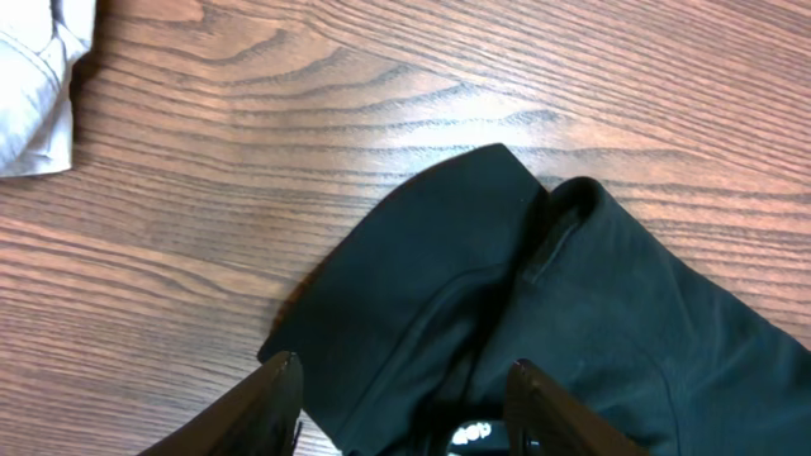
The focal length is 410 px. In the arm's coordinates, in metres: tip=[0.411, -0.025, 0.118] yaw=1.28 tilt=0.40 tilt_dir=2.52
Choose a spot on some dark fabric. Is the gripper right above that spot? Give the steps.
Dark fabric: at (488, 272)
Where the gripper would land: (374, 276)
Offset right in the picture ≈ 0.059 m
Offset up in the picture ≈ 0.002 m
Picture right, in the arm's axes = (cos(yaw), sin(yaw)) = (cos(1.28), sin(1.28)) = (0.287, 0.958)
Picture up, in the arm's axes = (-sin(yaw), cos(yaw)) = (-0.958, 0.287)
Move = offset right · picture right + offset up · picture up = 0.059 · (0.287, 0.958) + 0.002 · (-0.958, 0.287) = (0.015, 0.057) m
Goal = tip + move = (0.411, -0.025) + (0.015, 0.057) = (0.426, 0.032) m
Length of the move = √(0.015² + 0.057²) = 0.059 m
Lined up (within 0.02 m)? 0.059 ≥ 0.02, so no
